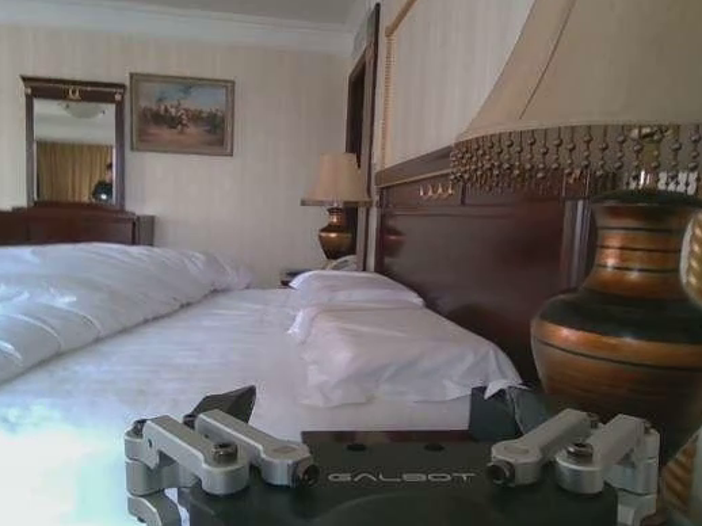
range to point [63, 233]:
12.3 ft
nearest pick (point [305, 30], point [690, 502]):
Point [690, 502]
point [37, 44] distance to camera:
13.2 ft
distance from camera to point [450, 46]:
6.2 ft
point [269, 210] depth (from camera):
14.4 ft
